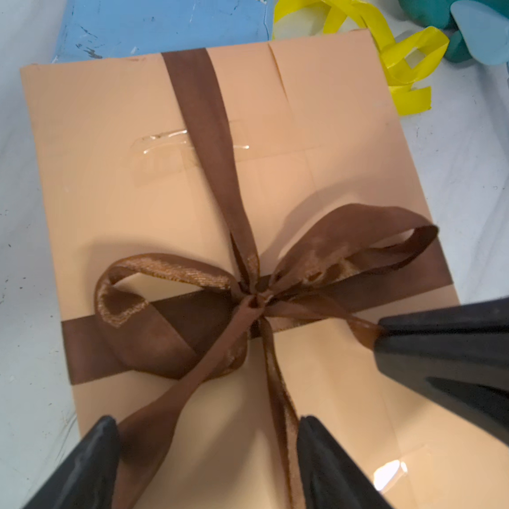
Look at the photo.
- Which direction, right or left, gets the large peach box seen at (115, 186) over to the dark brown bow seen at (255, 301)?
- right
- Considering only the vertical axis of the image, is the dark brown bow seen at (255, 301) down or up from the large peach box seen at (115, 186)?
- down
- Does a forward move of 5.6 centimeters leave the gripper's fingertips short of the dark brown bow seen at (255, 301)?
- no
